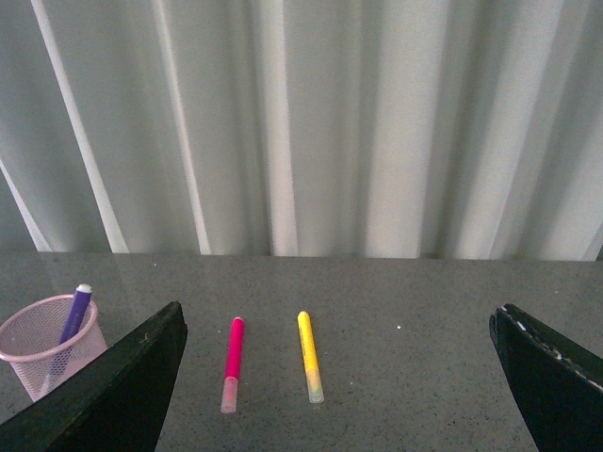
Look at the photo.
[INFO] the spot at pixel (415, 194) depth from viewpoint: 0.584 m
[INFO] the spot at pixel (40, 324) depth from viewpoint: 0.404 m
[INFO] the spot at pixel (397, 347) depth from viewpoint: 0.467 m
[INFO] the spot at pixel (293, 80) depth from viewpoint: 0.512 m
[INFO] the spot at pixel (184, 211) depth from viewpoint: 0.676 m
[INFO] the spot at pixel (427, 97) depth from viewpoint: 0.508 m
